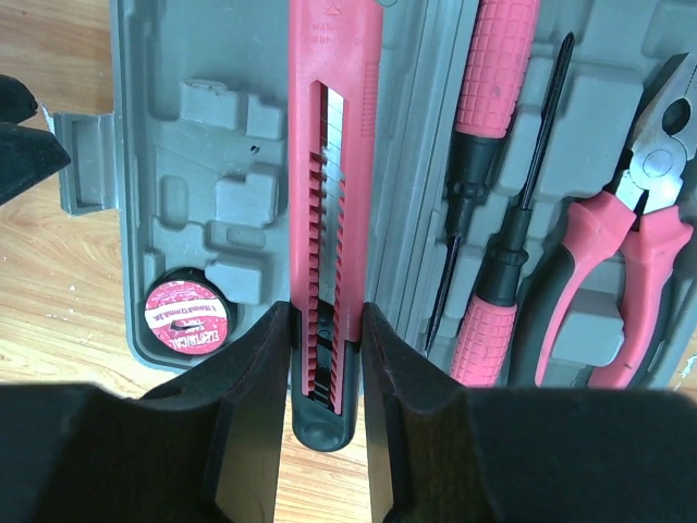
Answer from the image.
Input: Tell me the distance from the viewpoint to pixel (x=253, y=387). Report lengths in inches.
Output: 3.1 in
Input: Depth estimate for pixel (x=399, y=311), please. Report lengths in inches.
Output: 7.4 in
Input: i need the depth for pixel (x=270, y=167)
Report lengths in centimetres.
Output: 18.1 cm
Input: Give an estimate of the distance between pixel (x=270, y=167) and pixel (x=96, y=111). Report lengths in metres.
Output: 0.091 m
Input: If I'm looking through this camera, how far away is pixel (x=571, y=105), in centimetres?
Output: 15.6 cm
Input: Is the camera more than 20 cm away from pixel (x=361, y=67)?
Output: no
